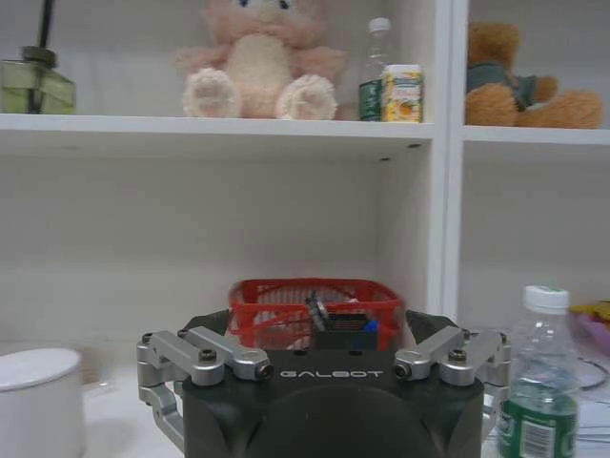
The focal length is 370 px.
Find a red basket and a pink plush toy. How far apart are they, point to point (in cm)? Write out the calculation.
Red basket: at (272, 319), depth ≈ 49.8 cm
Pink plush toy: at (268, 69), depth ≈ 52.0 cm
Offset in the image plane ≈ 34.5 cm
Depth offset = 52.0 - 49.8 = 2.2 cm
Straight-line distance = √(offset in the image plane² + depth offset²) = √(34.5² + 2.2²) = 34.6 cm
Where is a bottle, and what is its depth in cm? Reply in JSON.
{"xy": [537, 426], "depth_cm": 30.2}
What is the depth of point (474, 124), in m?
0.470
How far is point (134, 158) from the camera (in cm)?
65.1
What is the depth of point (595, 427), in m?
0.404
